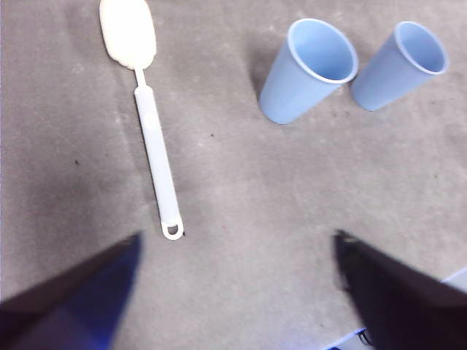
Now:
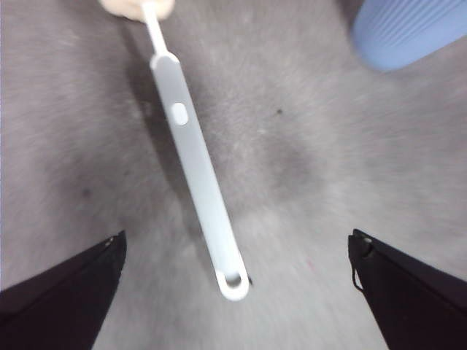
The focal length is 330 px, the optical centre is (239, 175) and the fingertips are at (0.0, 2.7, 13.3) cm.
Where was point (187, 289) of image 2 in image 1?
[140, 232]
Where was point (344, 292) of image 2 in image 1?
[243, 247]
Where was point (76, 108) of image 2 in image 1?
[77, 110]
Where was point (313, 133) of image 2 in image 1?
[232, 150]
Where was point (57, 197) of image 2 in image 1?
[55, 162]
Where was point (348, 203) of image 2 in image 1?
[251, 195]
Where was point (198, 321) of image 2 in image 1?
[145, 254]
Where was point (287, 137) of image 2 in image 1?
[215, 150]
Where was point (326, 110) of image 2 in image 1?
[241, 139]
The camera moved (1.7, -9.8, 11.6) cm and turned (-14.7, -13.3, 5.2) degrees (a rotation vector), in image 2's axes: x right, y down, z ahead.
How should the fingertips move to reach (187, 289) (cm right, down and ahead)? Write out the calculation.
Same point in image 1: (140, 232)
Lens distortion: small
Without the rotation = (140, 232) rotated by (14.7, 13.3, -5.2) degrees = (222, 151)
Disparity in y = 151 - 289 = -138 px
Pixels from centre = 151 - 175 = -24 px
Depth = (focal length * move down - pixels from centre * move ahead) / disparity = (330 * (-9.8) - (-24) * 11.6) / (-138) = (-3234 - (-278.4)) / (-138) = -2955.6 / (-138) = 21.4 cm
Right of the camera = (x - centre x) * depth / focal length = (187 - 239) * 21.4 / 330 = -3.4 cm
Down from the camera = (y - centre y) * depth / focal length = (289 - 175) * 21.4 / 330 = 7.4 cm
From the fingertips = (right, down, depth) - fingertips = (-3.4, 7.4, 21.4) - (0.0, 2.7, 13.3) = (-3.4, 4.7, 8.1) cm
Between the fingers? no
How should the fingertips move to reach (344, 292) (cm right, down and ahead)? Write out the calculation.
Same point in image 1: (243, 247)
Lens distortion: small
Without the rotation = (243, 247) rotated by (14.7, 13.3, -5.2) degrees = (323, 158)
Disparity in y = 158 - 292 = -134 px
Pixels from centre = 158 - 175 = -17 px
Depth = (focal length * move down - pixels from centre * move ahead) / disparity = (330 * (-9.8) - (-17) * 11.6) / (-134) = (-3234 - (-197.2)) / (-134) = -3036.8 / (-134) = 22.7 cm
Right of the camera = (x - centre x) * depth / focal length = (344 - 239) * 22.7 / 330 = 7.2 cm
Down from the camera = (y - centre y) * depth / focal length = (292 - 175) * 22.7 / 330 = 8.0 cm
From the fingertips = (right, down, depth) - fingertips = (7.2, 8.0, 22.7) - (0.0, 2.7, 13.3) = (7.2, 5.3, 9.4) cm
Between the fingers? no
